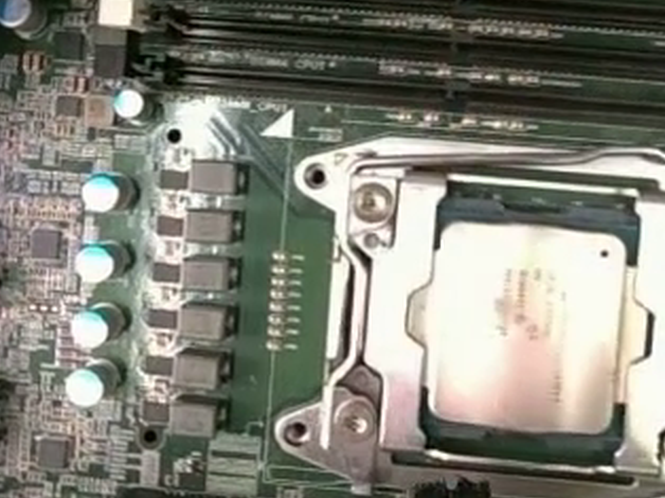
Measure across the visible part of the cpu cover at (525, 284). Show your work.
Physical size: about 7.5 cm
Opposite edges: (511, 496), (534, 149)
Apparent size = sqrt((534 - 511)^2 + (496 - 149)^2) = 348 px
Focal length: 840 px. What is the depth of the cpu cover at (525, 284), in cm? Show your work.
Depth = focal length * physical size / apparent size = 840 * 7.5 / 348 = 18.1 cm
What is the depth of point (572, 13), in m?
0.179
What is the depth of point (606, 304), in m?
0.172
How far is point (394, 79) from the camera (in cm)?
18.1
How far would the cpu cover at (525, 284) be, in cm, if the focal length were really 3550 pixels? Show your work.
Depth = focal length * physical size / apparent size = 3550 * 7.5 / 348 = 76.5 cm
